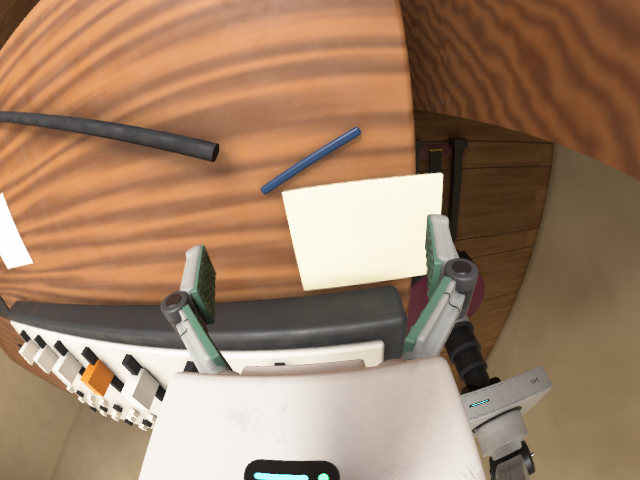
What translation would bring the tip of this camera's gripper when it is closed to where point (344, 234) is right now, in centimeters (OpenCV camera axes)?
(3.8, -1.1, 20.6)

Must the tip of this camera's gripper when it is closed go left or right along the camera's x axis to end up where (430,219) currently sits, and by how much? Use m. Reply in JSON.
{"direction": "right", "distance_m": 0.067}

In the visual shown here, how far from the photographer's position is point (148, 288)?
1.413 ft

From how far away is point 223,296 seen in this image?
43.5cm

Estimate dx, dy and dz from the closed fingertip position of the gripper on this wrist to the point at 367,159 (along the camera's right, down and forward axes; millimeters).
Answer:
(64, -107, 160)

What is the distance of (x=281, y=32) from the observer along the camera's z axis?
0.24 meters

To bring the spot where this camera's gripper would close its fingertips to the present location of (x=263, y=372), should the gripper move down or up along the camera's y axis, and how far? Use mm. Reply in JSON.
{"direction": "down", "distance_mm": 33}

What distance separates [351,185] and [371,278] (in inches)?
6.21

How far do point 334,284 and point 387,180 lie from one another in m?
0.18

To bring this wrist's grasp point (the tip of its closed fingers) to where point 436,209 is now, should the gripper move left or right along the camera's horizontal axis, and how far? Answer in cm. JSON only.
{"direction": "right", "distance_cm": 17.0}

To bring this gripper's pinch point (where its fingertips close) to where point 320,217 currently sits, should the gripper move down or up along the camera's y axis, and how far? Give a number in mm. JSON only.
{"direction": "up", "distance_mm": 34}

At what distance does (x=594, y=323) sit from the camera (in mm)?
733

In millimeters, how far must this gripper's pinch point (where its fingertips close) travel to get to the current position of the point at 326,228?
203

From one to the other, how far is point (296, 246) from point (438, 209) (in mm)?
212

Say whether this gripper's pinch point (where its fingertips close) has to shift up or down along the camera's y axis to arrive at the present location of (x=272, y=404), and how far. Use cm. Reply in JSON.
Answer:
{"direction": "down", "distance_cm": 3.4}

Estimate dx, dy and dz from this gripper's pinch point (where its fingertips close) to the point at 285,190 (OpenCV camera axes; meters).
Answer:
(-0.042, -0.069, 0.178)

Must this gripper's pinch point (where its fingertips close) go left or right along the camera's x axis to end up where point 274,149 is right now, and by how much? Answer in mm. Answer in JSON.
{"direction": "left", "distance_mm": 54}

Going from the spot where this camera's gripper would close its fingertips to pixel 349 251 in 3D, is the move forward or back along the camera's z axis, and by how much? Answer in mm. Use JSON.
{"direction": "forward", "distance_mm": 221}

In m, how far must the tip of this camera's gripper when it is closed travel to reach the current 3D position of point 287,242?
0.23

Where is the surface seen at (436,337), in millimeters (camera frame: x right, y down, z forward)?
(41, 35, 82)
